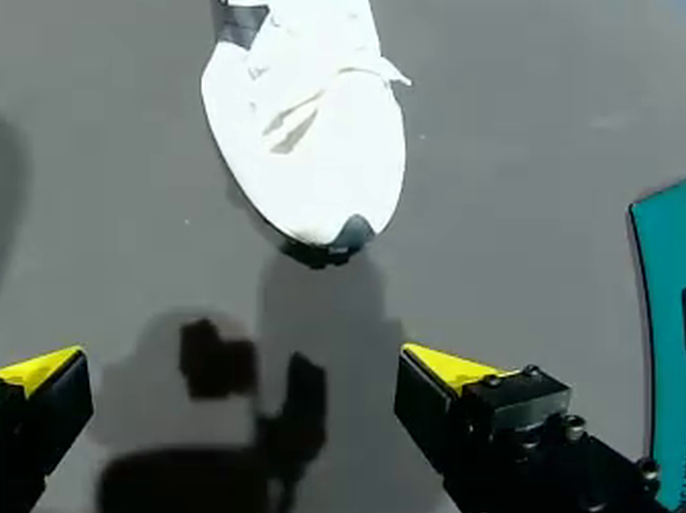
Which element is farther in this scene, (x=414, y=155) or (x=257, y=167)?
(x=414, y=155)

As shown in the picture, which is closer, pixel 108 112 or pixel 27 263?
pixel 27 263

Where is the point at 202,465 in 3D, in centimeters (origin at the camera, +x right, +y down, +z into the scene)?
(-7.6, 12.7, 22.7)

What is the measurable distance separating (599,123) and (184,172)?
1.163ft

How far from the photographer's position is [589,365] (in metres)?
0.292

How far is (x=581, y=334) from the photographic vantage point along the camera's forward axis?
293mm

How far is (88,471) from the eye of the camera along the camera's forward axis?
20.9 cm

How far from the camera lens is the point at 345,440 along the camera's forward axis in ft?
0.810

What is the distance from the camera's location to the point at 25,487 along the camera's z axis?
0.062 m

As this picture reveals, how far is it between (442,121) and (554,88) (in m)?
0.130

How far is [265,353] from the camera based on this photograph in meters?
0.245

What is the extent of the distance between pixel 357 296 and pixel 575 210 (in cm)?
19.2

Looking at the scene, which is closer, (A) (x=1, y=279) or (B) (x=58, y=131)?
(A) (x=1, y=279)

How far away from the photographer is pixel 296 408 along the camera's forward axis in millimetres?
244

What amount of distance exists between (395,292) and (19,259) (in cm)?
24.1

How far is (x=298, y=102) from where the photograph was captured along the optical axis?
0.675ft

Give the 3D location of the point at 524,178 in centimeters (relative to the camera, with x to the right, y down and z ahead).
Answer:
(13.8, -5.3, 30.1)
